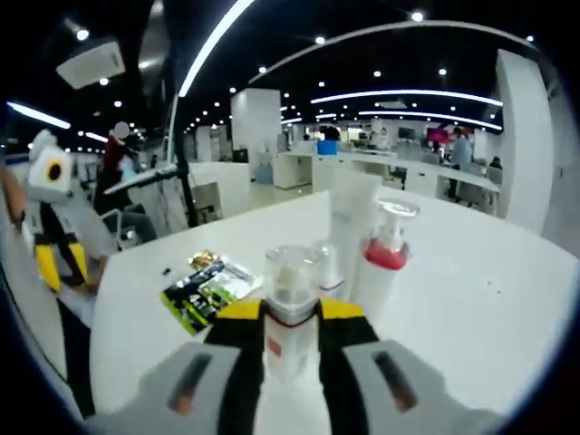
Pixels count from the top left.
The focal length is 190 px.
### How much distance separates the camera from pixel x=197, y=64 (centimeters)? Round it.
206

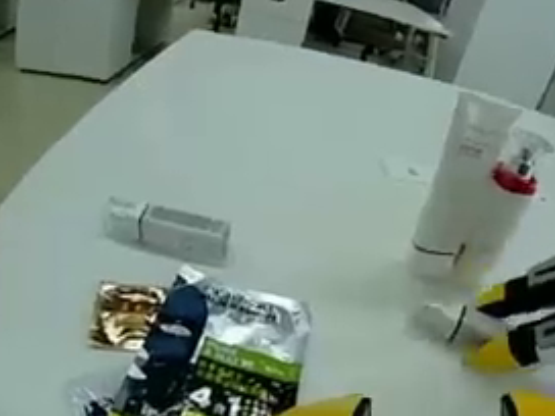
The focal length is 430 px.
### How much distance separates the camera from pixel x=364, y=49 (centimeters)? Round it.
342

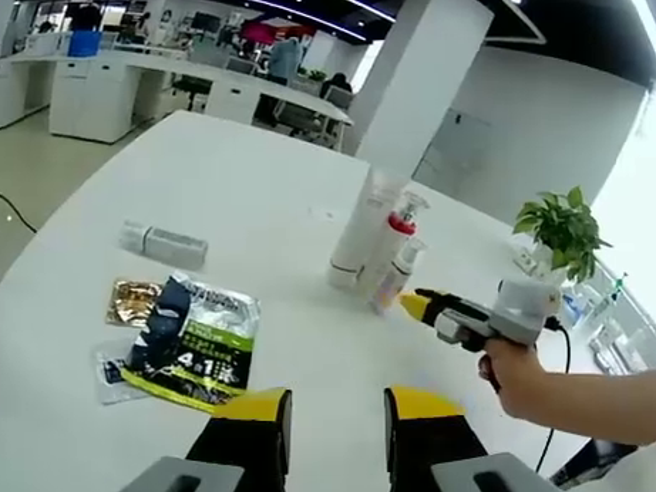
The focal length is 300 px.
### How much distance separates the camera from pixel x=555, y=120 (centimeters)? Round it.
201

